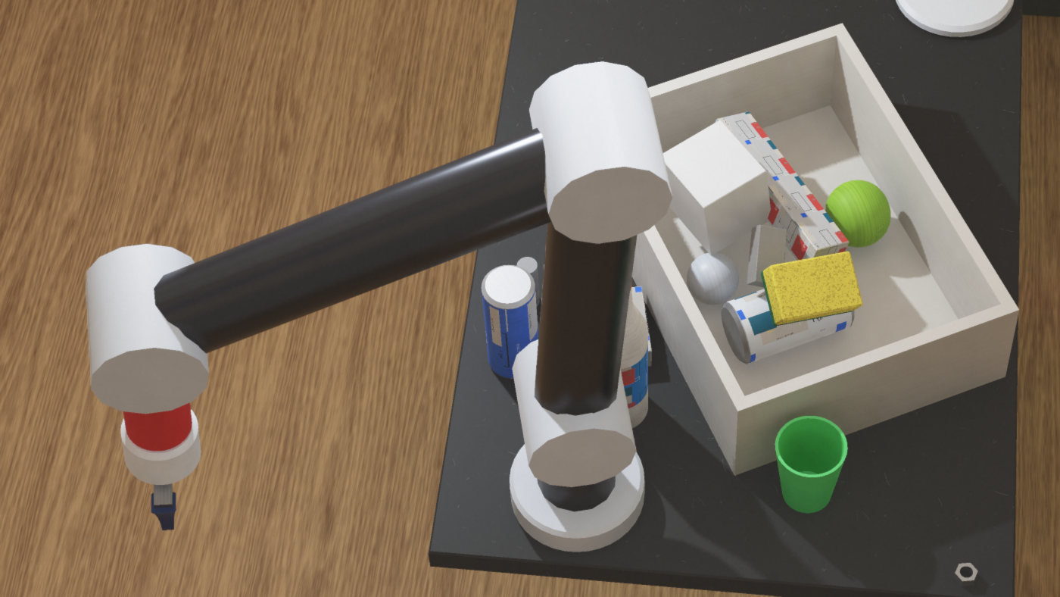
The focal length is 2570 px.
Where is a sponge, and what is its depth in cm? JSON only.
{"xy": [812, 288], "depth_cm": 255.4}
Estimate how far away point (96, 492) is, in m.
3.53
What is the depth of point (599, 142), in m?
2.05
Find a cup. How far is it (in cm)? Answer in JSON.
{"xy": [809, 461], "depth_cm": 253.7}
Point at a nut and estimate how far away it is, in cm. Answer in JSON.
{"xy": [968, 569], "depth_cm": 247.9}
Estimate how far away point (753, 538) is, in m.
2.51
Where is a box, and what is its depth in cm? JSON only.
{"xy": [717, 187], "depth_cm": 258.4}
